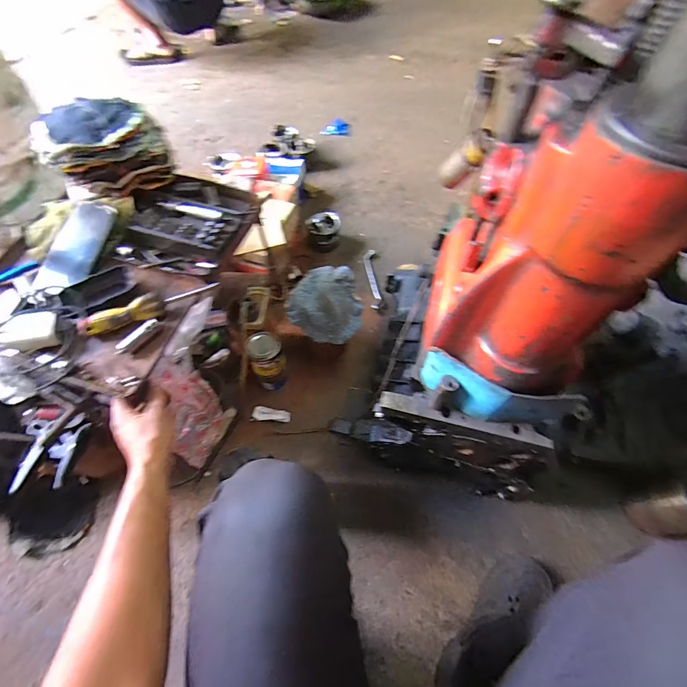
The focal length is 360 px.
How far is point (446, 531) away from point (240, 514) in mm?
518

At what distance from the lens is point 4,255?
59.0cm

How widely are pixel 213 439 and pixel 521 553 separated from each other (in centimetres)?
63.7

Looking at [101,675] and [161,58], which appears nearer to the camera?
[101,675]

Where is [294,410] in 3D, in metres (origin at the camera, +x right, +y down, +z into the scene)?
(-0.116, 0.157, 0.839)

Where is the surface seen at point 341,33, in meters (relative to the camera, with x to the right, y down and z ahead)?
(-0.012, -1.740, 2.005)

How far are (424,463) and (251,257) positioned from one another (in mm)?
703

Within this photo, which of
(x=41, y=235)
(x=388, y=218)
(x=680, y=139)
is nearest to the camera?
(x=680, y=139)

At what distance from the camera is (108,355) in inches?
20.50

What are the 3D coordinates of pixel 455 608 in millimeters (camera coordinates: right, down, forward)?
(200, 474, 639)

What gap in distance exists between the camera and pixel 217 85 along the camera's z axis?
1.622 m

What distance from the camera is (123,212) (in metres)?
0.592

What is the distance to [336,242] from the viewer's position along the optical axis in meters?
1.072

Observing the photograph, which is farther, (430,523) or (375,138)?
(375,138)

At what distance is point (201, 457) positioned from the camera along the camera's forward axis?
0.719 meters

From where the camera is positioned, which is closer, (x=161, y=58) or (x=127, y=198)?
(x=127, y=198)

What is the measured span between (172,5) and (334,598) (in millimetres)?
2280

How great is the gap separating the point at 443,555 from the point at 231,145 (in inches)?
59.71

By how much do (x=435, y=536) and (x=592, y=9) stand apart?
0.757m

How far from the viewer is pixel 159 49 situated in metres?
1.676

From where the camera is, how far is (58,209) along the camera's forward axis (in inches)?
23.76

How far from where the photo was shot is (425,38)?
1.898 metres

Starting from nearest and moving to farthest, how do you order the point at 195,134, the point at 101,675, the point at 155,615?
1. the point at 101,675
2. the point at 155,615
3. the point at 195,134
